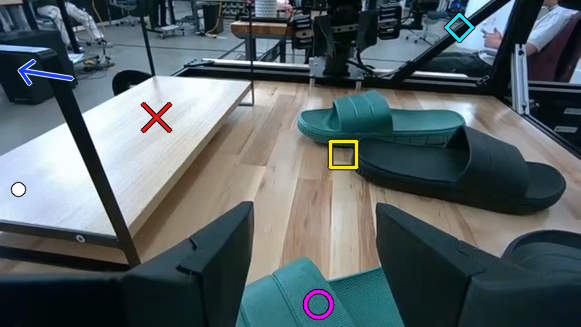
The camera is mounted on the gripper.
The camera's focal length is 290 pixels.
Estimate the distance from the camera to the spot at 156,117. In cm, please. approx. 42.5 cm
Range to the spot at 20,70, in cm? approx. 271.1 cm
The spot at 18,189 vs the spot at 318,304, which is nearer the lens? the spot at 318,304
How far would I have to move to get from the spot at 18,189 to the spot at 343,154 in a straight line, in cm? approx. 37.8 cm
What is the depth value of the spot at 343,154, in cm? approx. 44.2 cm
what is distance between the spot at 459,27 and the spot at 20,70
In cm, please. approx. 361.2 cm
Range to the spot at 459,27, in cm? approx. 62.7 cm
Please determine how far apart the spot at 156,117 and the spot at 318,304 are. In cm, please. approx. 36.1 cm
